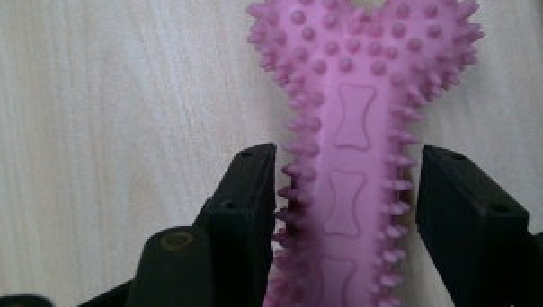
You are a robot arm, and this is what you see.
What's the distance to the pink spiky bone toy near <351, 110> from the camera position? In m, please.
The depth is 0.079 m.
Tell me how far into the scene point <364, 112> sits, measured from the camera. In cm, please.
The depth is 7.8 cm.
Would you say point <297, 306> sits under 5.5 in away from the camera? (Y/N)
Y
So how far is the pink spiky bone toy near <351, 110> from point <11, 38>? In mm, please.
Just about 121 mm.
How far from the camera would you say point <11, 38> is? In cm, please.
Roughly 13.7 cm.
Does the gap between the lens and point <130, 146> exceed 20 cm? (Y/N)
N
